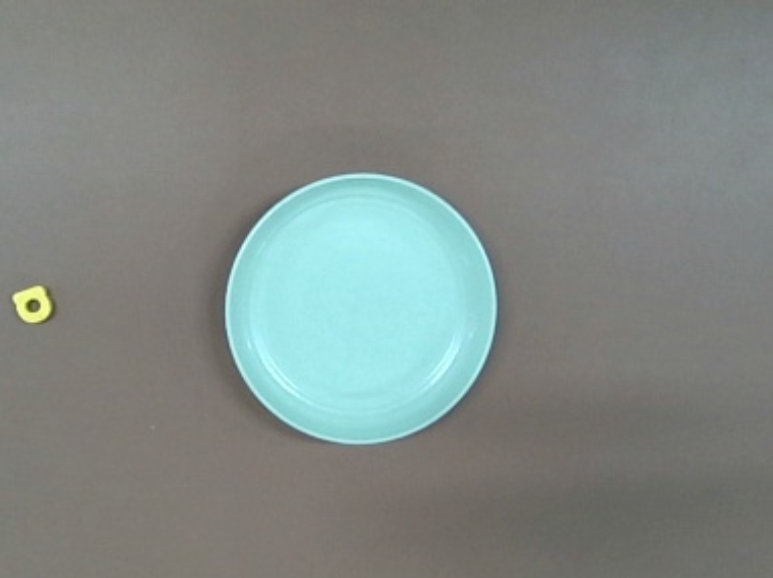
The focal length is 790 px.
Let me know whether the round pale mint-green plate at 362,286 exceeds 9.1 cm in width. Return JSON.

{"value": true}

